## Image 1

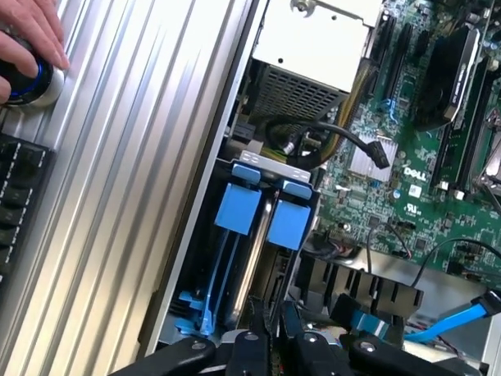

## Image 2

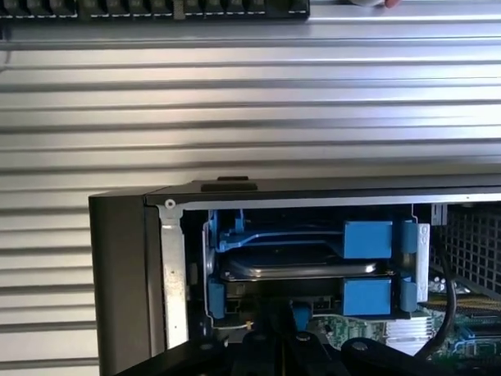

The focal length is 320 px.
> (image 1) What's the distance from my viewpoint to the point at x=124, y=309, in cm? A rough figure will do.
33 cm from the camera.
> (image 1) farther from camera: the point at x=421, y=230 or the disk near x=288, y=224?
It would be the point at x=421, y=230.
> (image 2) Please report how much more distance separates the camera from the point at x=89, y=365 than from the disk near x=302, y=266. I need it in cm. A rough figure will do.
Around 15 cm deeper.
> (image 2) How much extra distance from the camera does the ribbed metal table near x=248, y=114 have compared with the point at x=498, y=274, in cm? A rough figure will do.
The gap is 13 cm.
